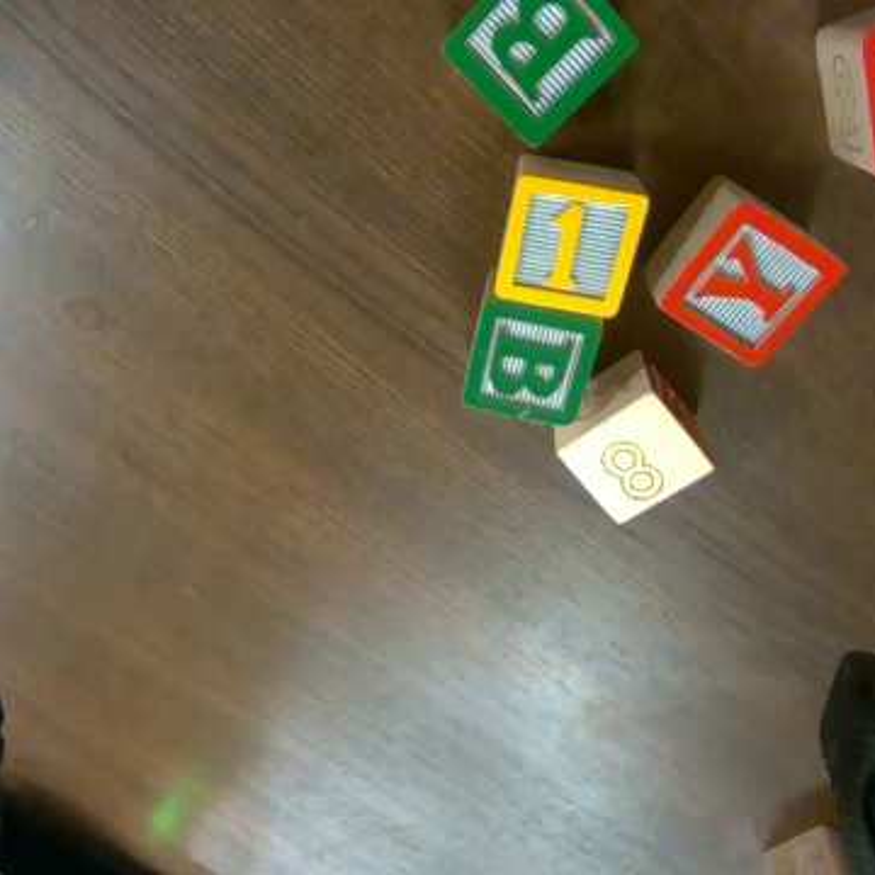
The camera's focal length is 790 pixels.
On the wrist cam picture, the green cube at [535, 343] is away from where the fingers aim, vertically, by 0.7 centimeters up.
Compared with the fingertips, the green cube at [535, 343] sits off to the side by 3.8 centimeters right.
The yellow cube at [577, 205] is located 12.8 centimeters from the end effector's fingertips.
In this image, the depth of the green cube at [535, 343] is roughly 19.7 centimeters.
